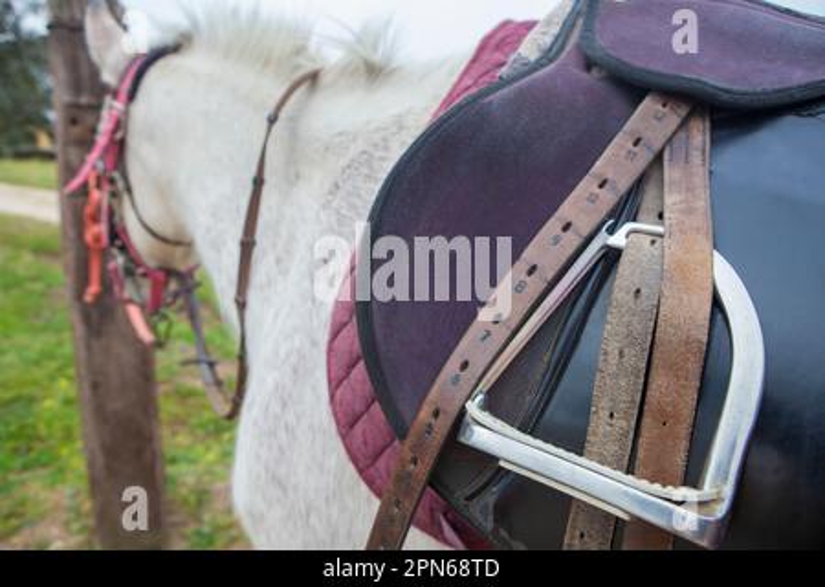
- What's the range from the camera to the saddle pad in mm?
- 679 mm
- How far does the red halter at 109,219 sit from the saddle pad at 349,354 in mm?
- 546 mm
